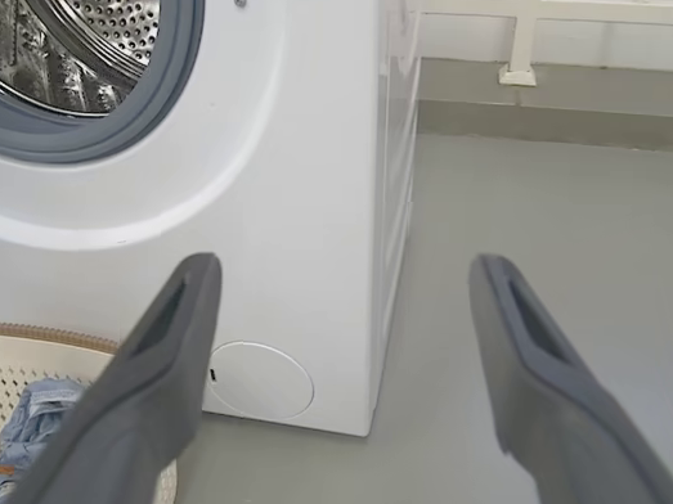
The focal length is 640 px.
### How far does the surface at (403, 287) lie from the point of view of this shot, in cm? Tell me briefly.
The camera depth at the surface at (403, 287) is 84.7cm.

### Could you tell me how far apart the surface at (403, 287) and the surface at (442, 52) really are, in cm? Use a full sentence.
The actual distance between the surface at (403, 287) and the surface at (442, 52) is close to 66.6cm.

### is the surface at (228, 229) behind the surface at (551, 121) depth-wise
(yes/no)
No.

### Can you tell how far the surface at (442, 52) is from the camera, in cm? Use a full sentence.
Seen from the camera, the surface at (442, 52) lies at a depth of 130.1cm.

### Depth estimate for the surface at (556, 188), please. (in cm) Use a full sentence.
The distance from the camera to the surface at (556, 188) is 103.5cm.

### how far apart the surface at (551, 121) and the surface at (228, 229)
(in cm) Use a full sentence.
Measured point to point, the surface at (551, 121) and the surface at (228, 229) are 82.6cm apart.

